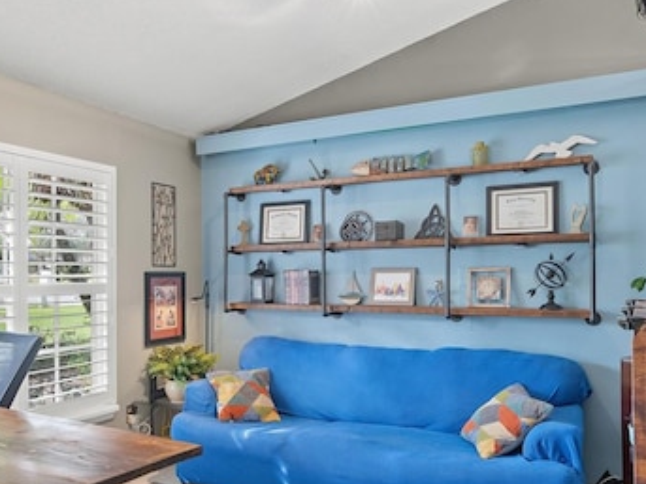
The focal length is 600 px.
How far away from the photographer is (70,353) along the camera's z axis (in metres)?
3.75

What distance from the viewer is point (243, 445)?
325cm

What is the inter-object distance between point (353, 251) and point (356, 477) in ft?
5.52

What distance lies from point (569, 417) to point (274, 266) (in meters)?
2.28

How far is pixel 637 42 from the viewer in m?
3.55

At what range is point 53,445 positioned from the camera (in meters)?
1.38

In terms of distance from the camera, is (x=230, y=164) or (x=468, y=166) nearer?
(x=468, y=166)

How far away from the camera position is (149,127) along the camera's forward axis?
4406 millimetres

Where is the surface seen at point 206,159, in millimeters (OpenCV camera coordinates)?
(-949, -666, 4856)

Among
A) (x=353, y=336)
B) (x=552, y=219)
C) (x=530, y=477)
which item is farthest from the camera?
(x=353, y=336)

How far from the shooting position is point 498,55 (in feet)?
12.8

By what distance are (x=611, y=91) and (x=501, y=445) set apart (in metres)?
2.06

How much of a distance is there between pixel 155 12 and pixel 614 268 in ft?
9.54

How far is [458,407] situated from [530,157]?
156 centimetres

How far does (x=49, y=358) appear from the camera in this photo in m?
3.62

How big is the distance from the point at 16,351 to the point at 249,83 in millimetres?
2575

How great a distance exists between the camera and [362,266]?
13.7 ft

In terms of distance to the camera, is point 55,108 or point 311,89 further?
point 311,89

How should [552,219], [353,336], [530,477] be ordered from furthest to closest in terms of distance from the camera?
[353,336] > [552,219] > [530,477]

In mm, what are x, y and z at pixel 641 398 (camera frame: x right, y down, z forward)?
(773, 382, 1458)

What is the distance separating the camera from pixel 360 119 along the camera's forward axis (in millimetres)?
4126

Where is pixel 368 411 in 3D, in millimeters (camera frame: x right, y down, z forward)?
(279, 1056, 3673)

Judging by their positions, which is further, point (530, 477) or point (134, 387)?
point (134, 387)
